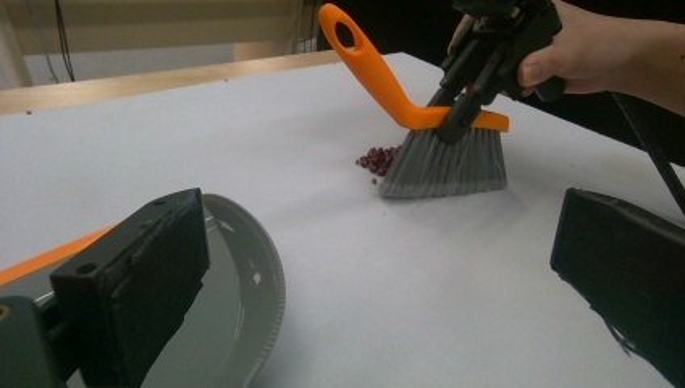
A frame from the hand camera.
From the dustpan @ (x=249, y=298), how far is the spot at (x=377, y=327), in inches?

2.9 inches.

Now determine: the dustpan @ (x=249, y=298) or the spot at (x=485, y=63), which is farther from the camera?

The spot at (x=485, y=63).

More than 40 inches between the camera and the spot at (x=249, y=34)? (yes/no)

Yes.

